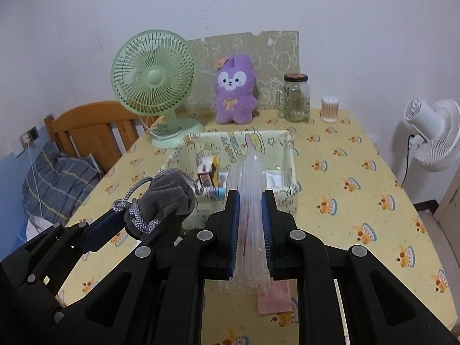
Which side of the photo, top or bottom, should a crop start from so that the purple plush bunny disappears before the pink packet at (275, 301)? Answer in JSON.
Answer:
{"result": "top"}
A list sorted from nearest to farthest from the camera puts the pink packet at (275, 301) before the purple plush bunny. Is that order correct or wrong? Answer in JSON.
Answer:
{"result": "correct"}
